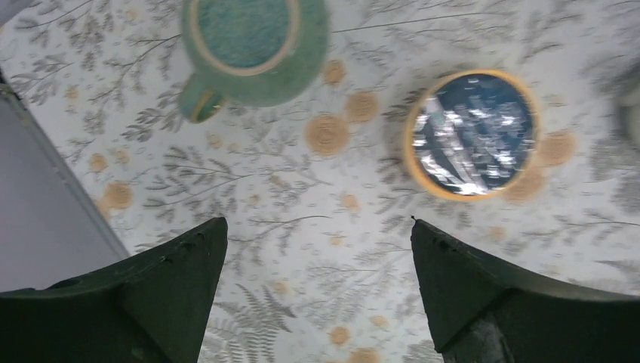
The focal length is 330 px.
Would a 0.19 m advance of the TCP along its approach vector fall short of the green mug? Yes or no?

no

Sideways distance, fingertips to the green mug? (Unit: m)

0.04 m left

